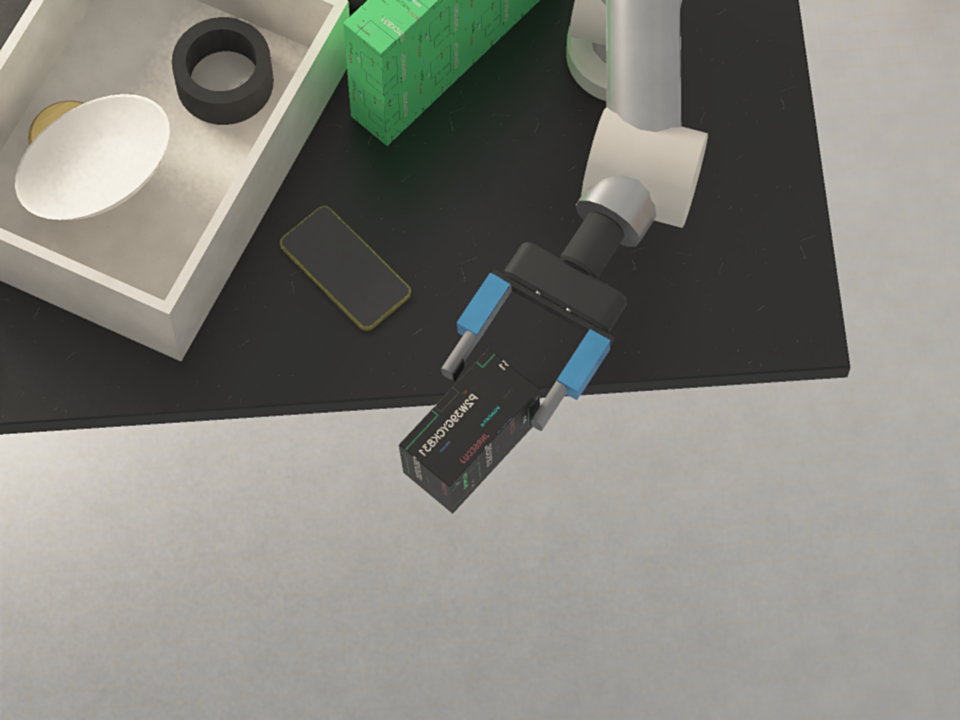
Input: What distance separates the box seen at (469, 431) from the camera?
(a) 5.86m
(b) 2.44m
(c) 3.78m
(d) 9.07m
Output: (b)
Input: Compute the depth of the phone seen at (345, 268) in camera coordinates.
(a) 1.35m
(b) 2.78m
Output: (b)
Input: Find the distance between the spot at pixel (183, 228) and the camera.
(a) 2.81m
(b) 1.63m
(c) 4.84m
(d) 8.33m
Output: (a)
